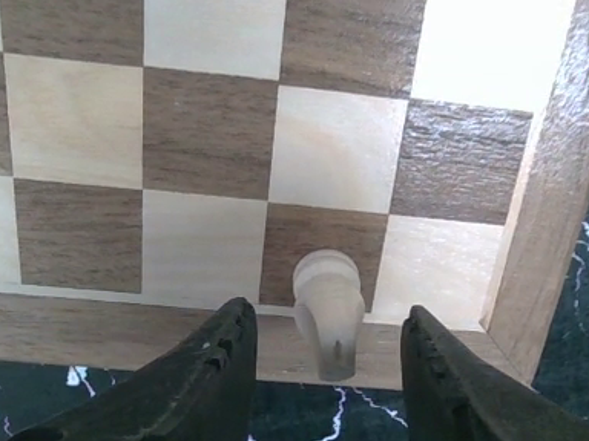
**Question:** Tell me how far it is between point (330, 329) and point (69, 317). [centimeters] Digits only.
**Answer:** 7.3

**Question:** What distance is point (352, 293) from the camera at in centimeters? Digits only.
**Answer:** 16.0

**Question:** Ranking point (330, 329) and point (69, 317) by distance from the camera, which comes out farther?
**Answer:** point (69, 317)

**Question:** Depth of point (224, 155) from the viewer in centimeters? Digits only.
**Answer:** 16.1

